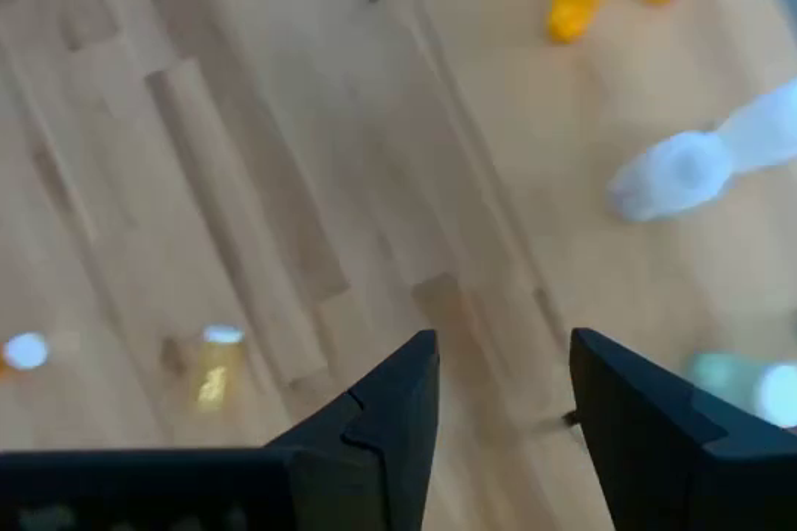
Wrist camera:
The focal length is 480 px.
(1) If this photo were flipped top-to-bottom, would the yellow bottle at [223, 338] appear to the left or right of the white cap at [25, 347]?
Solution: Right.
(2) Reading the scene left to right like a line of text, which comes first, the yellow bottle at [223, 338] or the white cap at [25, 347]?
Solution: The white cap.
